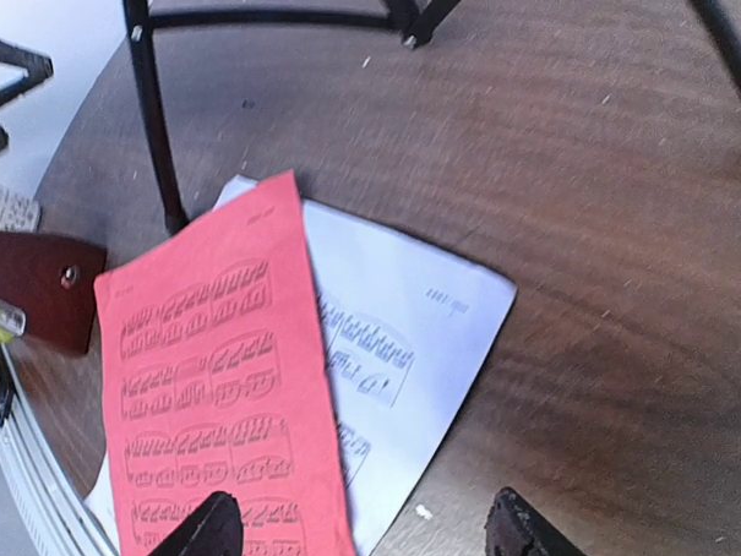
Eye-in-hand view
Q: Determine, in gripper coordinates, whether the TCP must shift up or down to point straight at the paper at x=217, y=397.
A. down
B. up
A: A. down
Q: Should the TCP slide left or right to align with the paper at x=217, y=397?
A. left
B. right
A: A. left
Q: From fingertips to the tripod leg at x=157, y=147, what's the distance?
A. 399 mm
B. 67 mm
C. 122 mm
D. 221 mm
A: D. 221 mm
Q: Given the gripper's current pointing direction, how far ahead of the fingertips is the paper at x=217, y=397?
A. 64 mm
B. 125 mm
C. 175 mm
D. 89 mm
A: B. 125 mm
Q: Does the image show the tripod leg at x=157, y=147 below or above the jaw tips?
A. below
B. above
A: B. above
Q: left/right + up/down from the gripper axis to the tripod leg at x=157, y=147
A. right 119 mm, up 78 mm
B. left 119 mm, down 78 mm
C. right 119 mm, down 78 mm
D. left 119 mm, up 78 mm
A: D. left 119 mm, up 78 mm
